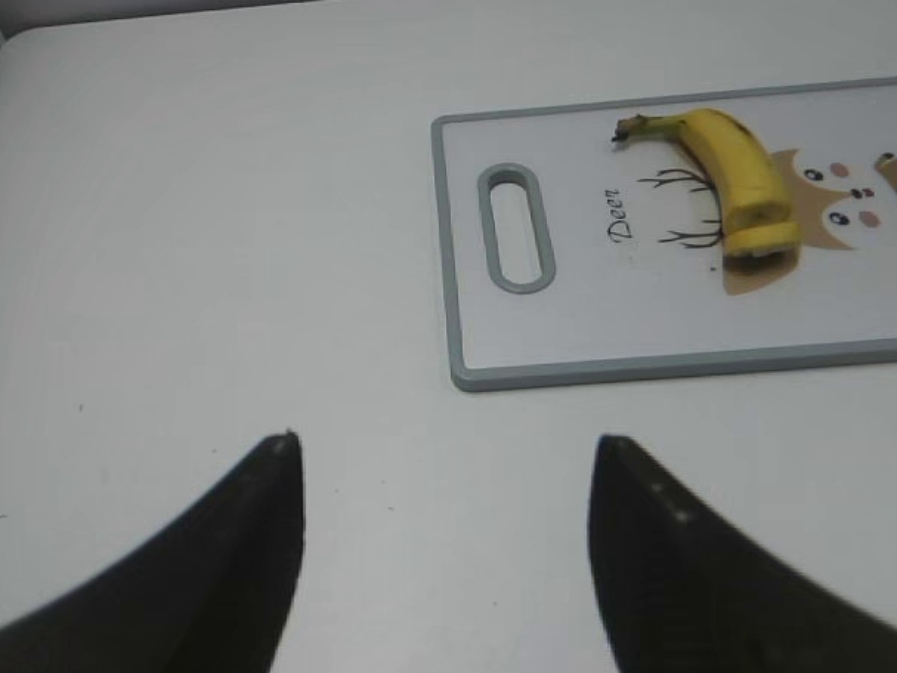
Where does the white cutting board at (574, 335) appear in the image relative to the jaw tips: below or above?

Above

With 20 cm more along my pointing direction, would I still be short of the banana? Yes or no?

Yes

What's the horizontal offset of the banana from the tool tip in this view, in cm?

17.6 cm right

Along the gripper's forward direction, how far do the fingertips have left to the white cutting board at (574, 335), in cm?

27.2 cm

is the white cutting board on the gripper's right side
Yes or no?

Yes

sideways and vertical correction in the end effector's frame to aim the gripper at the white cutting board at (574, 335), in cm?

7.6 cm right, then 9.0 cm down

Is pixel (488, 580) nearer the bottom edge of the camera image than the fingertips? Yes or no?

Yes

